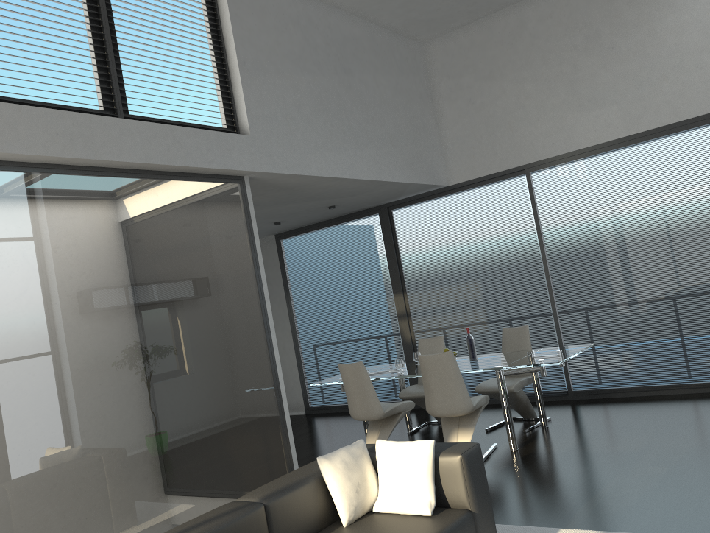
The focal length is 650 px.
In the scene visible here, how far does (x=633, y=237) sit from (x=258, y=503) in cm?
518

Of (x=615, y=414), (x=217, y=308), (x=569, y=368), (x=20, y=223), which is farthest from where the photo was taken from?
(x=569, y=368)

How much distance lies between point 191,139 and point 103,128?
2.37ft

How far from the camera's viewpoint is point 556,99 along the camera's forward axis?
7162mm

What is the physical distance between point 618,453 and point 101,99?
458 centimetres

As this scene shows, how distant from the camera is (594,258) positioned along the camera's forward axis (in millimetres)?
7028

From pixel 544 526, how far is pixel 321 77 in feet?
14.3

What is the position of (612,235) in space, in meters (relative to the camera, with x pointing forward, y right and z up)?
(6.90, 2.73, 0.33)

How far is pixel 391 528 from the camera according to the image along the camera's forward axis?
3.20 metres

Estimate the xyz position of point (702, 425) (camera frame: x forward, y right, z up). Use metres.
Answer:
(5.39, 2.88, -1.31)

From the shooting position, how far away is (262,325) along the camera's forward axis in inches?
209

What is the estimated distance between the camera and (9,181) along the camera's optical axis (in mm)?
3866

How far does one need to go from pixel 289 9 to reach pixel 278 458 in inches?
157

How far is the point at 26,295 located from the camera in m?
3.83

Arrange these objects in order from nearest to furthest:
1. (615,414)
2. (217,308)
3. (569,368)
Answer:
(217,308)
(615,414)
(569,368)

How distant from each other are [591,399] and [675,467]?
2654 millimetres

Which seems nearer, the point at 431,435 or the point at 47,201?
the point at 47,201

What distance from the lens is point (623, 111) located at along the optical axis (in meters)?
6.76

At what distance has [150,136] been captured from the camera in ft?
14.9

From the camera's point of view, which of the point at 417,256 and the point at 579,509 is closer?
the point at 579,509

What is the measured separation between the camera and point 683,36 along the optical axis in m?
6.38

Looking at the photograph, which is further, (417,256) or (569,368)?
(417,256)

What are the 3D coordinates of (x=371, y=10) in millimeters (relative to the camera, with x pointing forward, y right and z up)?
(6885, 171, 2701)
